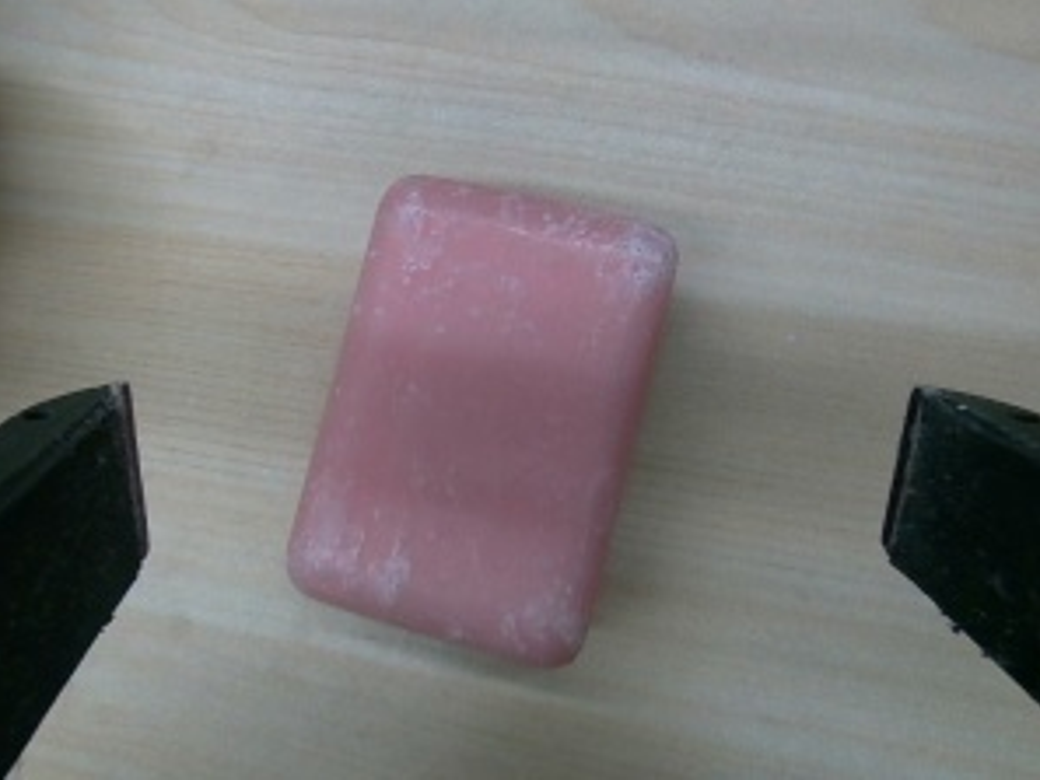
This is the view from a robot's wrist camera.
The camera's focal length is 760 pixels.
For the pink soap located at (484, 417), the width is 49 mm.
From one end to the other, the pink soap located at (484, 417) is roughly 74 mm.
